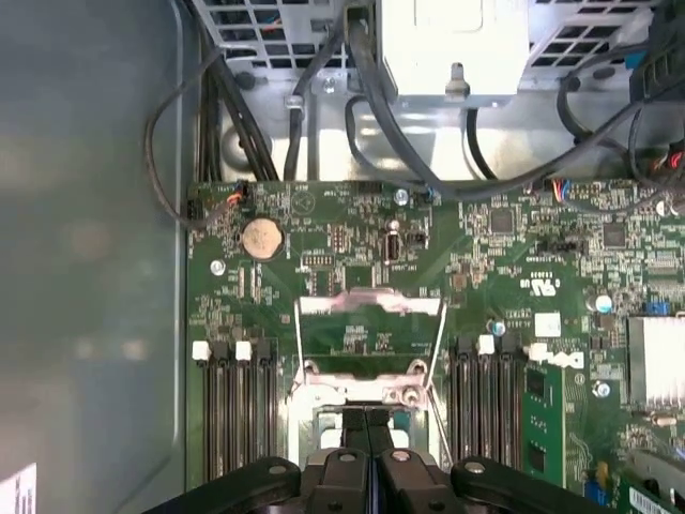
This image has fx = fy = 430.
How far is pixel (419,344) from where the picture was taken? 0.22 m.
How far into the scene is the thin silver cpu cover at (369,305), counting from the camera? 0.22 m.
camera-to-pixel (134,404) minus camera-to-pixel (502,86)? 0.03 m.
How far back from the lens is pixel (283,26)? 0.19 m.
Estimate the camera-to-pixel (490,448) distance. 0.21 m.
